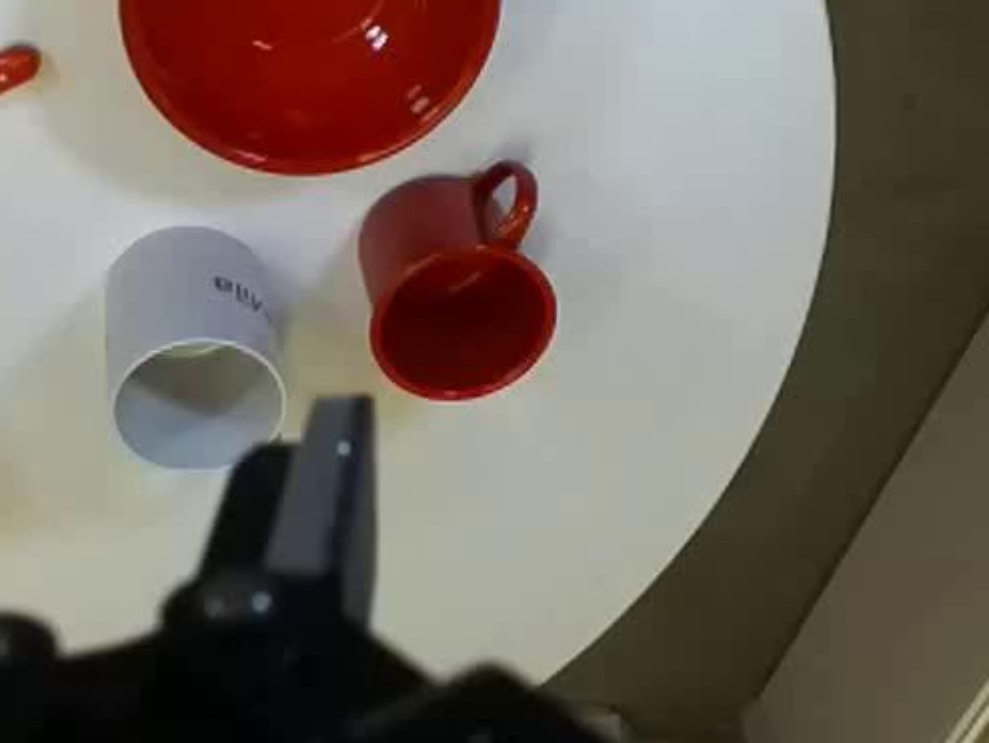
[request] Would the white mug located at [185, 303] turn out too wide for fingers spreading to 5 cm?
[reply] Yes.
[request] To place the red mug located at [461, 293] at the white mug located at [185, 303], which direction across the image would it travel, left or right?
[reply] Left.
